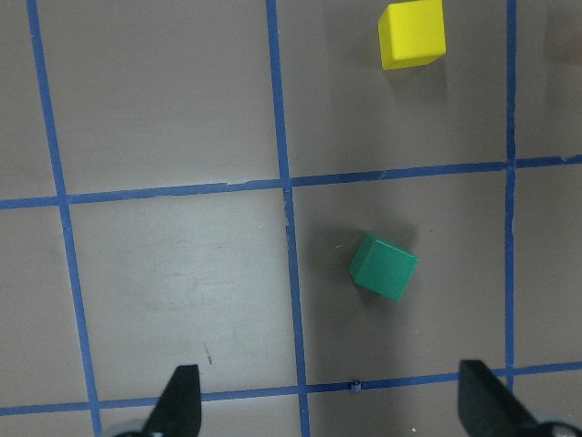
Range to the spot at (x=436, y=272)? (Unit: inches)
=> ~18.5 in
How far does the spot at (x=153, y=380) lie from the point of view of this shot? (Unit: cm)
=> ~48.5 cm
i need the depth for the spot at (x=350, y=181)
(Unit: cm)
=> ~45.3 cm
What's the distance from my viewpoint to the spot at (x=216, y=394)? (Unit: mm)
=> ~489 mm
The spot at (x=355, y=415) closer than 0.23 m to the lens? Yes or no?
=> no
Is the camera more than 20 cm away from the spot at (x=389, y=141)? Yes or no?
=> yes
